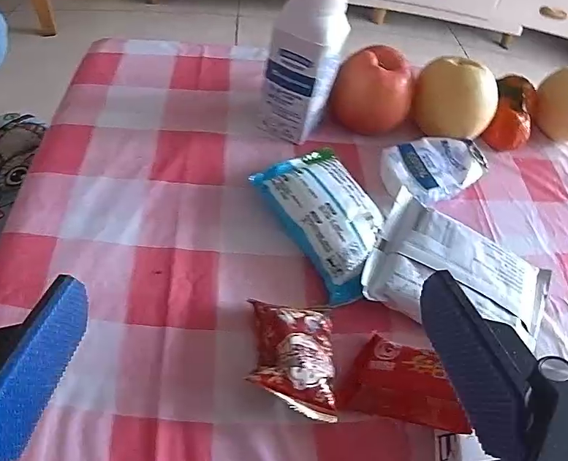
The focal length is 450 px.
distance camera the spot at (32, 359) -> 8.1 cm
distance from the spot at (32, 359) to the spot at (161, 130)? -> 29.5 cm
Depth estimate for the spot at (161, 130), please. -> 35.1 cm
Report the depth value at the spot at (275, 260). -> 29.8 cm
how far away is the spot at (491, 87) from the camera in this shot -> 35.1 cm
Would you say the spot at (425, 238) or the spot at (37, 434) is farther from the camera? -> the spot at (425, 238)
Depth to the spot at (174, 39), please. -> 118.8 cm
